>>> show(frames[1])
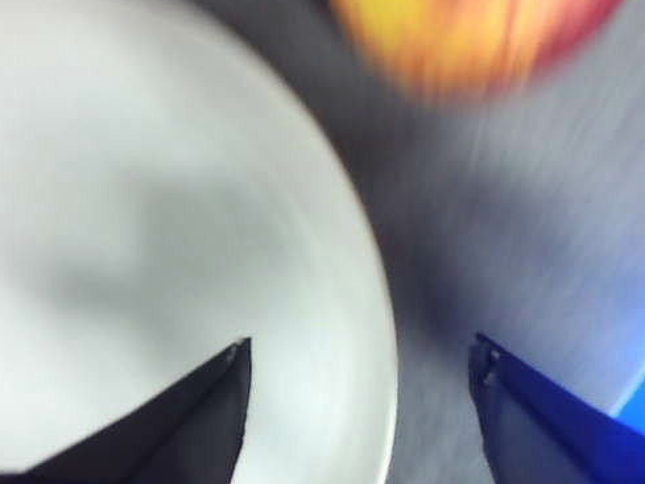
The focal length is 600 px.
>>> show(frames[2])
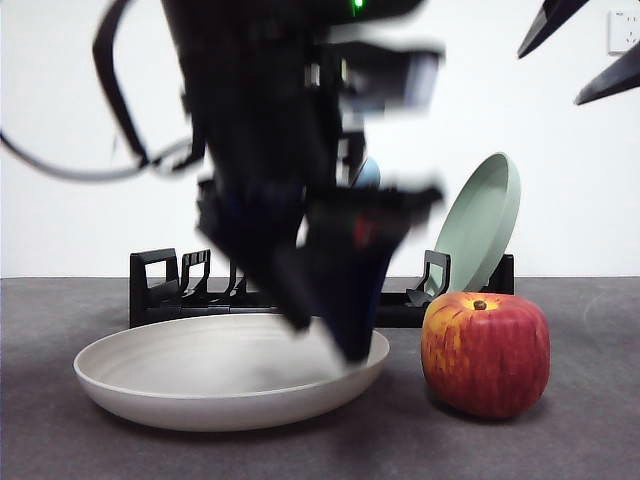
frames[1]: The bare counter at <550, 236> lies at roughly 0.160 m from the camera.
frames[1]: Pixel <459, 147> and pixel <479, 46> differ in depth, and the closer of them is pixel <479, 46>.
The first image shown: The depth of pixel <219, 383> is 0.107 m.
